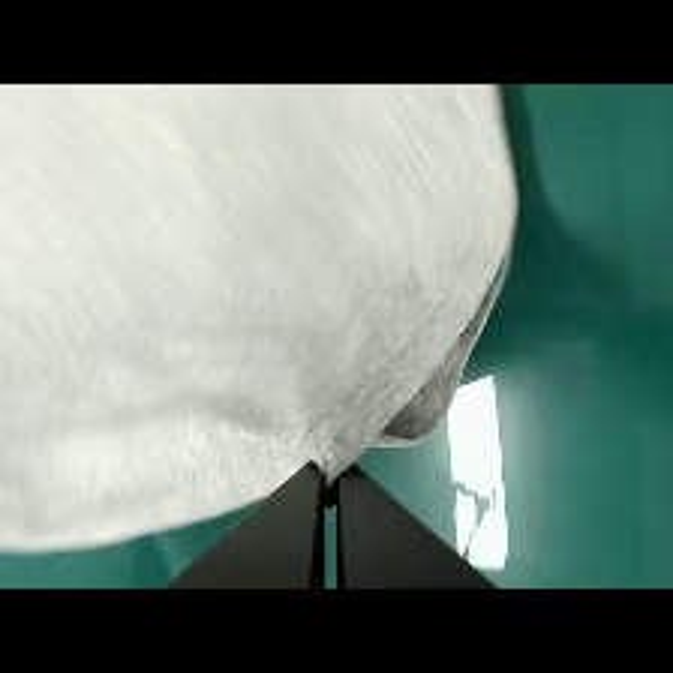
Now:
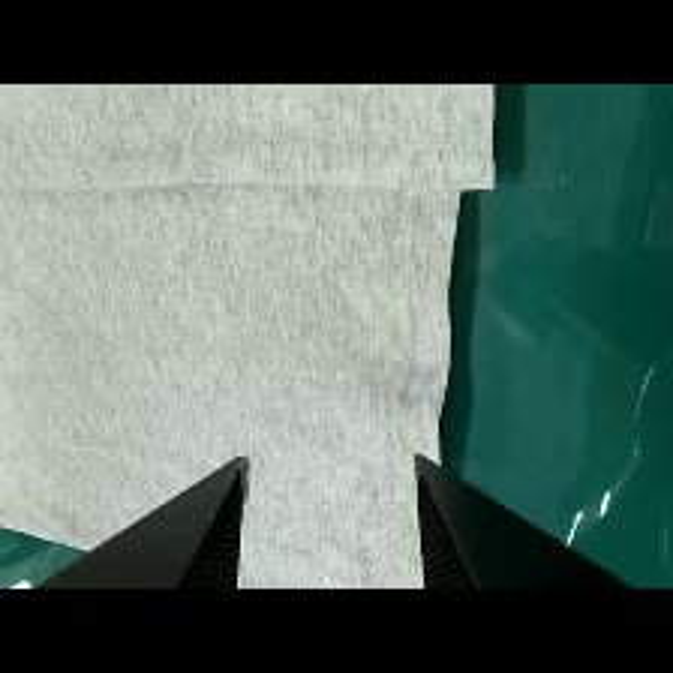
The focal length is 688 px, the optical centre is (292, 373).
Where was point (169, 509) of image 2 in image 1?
on the gripper
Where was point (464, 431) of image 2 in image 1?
moved
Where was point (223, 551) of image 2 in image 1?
on the gripper
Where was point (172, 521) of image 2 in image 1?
on the gripper
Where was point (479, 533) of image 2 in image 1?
on the gripper
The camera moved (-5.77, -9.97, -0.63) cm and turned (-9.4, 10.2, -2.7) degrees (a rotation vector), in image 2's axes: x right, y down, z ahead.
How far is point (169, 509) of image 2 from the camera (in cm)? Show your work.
Same point in image 1: it moves with the camera, so can't triangulate
Estimated depth ≈ 13.4 cm
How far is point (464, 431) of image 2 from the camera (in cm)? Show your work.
Same point in image 1: it moved, so can't triangulate
Estimated depth ≈ 25.4 cm
